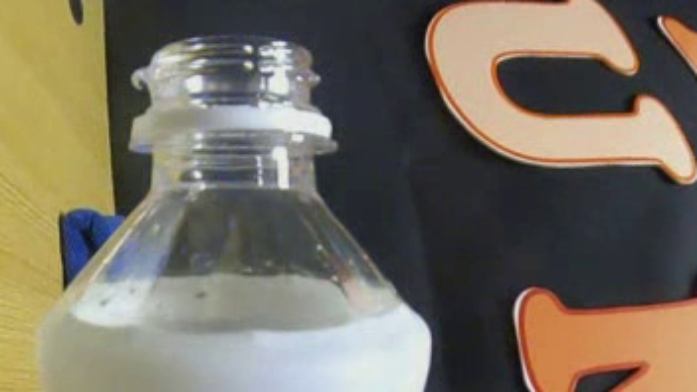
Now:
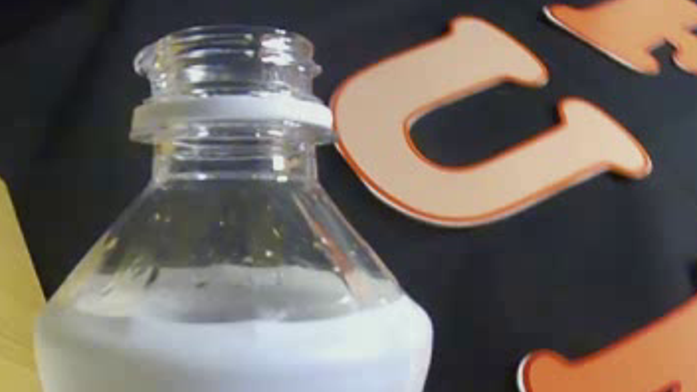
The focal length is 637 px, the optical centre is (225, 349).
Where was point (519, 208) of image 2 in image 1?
[571, 165]
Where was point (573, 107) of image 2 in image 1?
[648, 104]
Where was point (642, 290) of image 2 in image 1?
[648, 277]
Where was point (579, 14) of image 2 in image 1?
[687, 33]
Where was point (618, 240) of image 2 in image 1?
[643, 228]
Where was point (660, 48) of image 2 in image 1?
out of view
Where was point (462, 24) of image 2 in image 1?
out of view
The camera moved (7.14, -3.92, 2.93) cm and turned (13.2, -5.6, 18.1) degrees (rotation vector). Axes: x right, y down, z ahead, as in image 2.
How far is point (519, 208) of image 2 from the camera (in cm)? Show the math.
Same point in image 1: (571, 165)
Lens distortion: too large to triangulate
Depth ~ 55.9 cm
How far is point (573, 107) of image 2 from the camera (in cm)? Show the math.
Same point in image 1: (648, 104)
Lens distortion: too large to triangulate
Depth ~ 59.3 cm
